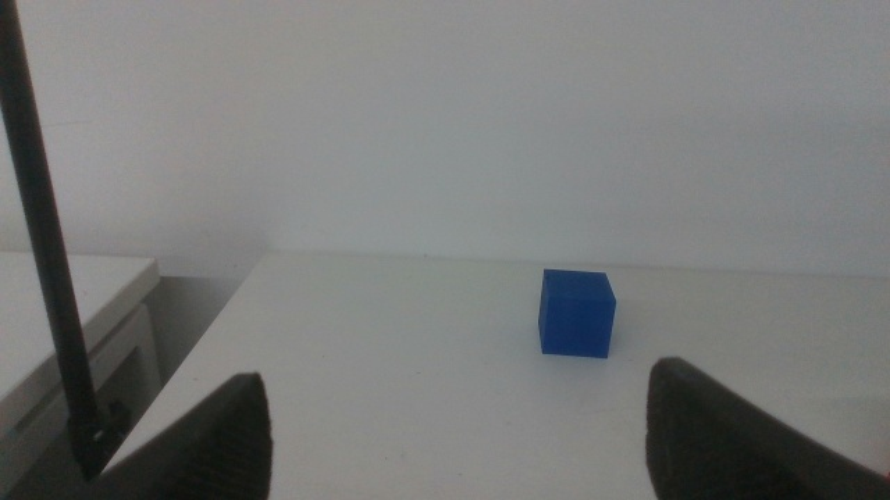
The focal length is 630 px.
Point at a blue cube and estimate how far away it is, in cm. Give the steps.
Location: (576, 317)
Endpoints: (573, 354), (580, 272)
Size in the image = √((580 − 573)² + (354 − 272)²) = 82 px
Actual size ≈ 6.7 cm
Depth = focal length × actual size / size in the image = 630 × 6.7 / 82 = 51.5 cm
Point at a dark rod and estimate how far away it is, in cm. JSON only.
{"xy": [17, 92], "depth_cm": 37.8}
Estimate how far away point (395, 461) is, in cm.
38.8
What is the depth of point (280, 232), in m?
0.669
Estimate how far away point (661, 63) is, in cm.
57.6
